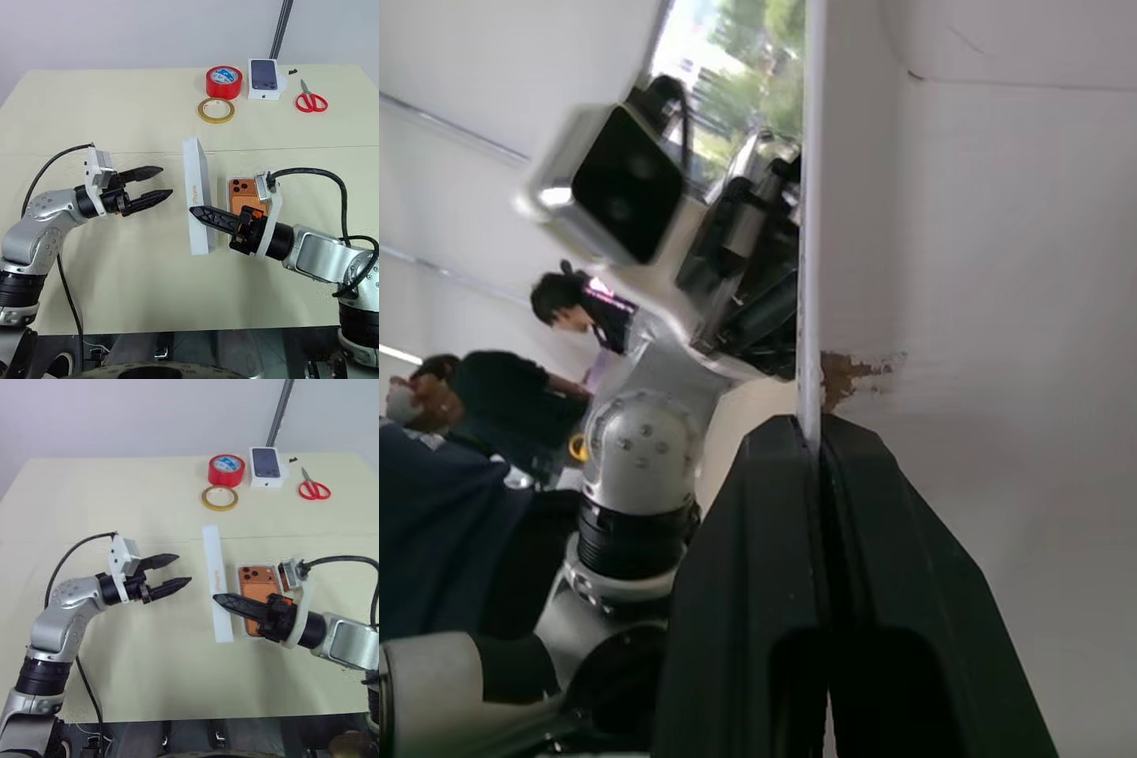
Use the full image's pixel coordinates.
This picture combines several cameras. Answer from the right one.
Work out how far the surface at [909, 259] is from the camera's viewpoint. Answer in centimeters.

Maybe 11.3 cm.

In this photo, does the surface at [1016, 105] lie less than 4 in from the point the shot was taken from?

no

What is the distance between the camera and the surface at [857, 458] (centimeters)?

Somewhere near 7.6 cm.

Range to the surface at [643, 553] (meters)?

Its depth is about 0.296 m.

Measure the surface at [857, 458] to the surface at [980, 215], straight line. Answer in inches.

I get 2.6 in.

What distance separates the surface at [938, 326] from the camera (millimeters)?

It's about 113 mm away.

